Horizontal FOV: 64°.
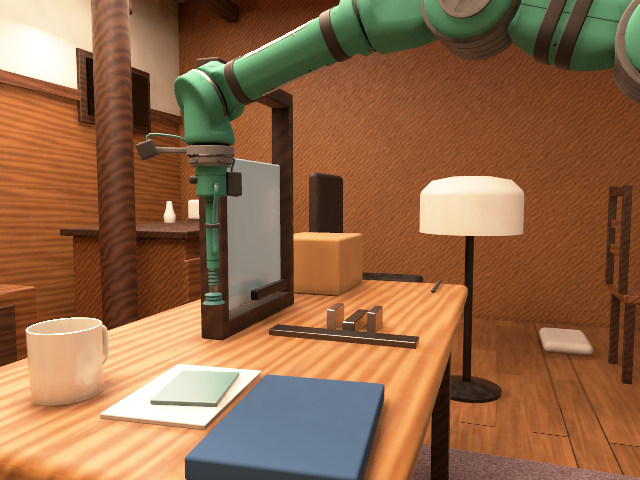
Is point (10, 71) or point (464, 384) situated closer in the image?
point (464, 384)

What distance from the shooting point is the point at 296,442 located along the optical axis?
0.581 m

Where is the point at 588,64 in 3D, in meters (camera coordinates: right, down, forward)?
(0.269, -0.176, 0.508)

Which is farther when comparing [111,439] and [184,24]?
[184,24]

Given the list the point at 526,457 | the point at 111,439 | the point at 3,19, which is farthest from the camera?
the point at 3,19

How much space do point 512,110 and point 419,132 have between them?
30.10 inches

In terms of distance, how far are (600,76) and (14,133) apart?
428.9 centimetres

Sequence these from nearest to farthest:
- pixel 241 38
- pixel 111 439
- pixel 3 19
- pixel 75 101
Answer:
1. pixel 111 439
2. pixel 3 19
3. pixel 75 101
4. pixel 241 38

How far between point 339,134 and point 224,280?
12.199ft

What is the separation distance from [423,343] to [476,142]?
3519mm

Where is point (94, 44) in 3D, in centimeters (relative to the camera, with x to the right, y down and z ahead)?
(-124.1, -107.6, 279.6)

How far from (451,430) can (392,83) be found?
122.76 inches

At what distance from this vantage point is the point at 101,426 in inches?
27.00

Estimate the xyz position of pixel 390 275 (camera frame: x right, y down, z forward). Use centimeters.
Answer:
(44.9, 22.6, 323.2)

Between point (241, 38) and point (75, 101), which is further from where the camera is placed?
point (241, 38)

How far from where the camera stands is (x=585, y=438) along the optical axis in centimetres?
218.0

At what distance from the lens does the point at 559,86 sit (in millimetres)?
4023

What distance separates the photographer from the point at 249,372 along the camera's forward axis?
875mm

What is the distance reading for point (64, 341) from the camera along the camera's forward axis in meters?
0.741

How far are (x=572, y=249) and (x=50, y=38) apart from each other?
4273 millimetres

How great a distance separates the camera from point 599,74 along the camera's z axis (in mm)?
3926

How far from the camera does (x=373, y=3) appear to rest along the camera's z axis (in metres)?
0.587

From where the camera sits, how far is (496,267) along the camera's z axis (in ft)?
14.049
